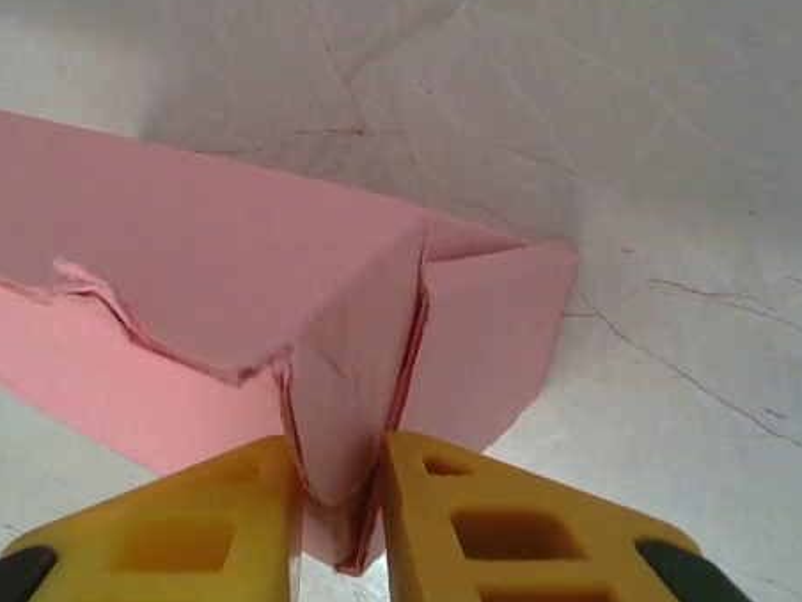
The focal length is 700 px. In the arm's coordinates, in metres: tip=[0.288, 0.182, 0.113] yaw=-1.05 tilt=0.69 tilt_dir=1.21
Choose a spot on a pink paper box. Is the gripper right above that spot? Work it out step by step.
Pink paper box: at (185, 304)
Spot straight below the gripper: (340, 473)
Offset right in the image: about -0.008 m
Offset up in the image: about 0.024 m
Image right, in the arm's axes = (cos(yaw), sin(yaw)) = (cos(-1.05), sin(-1.05)) = (0.498, -0.867)
Image up, in the arm's axes = (-sin(yaw), cos(yaw)) = (0.867, 0.498)
Move = offset right * image right + offset up * image up = -0.008 * (0.498, -0.867) + 0.024 * (0.867, 0.498) = (0.017, 0.019) m
Target = tip + move = (0.288, 0.182) + (0.017, 0.019) = (0.305, 0.201) m
Distance to move = sqrt(0.017^2 + 0.019^2) = 0.025 m
Lined up (within 0.02 m)? 0.025 >= 0.02, so no
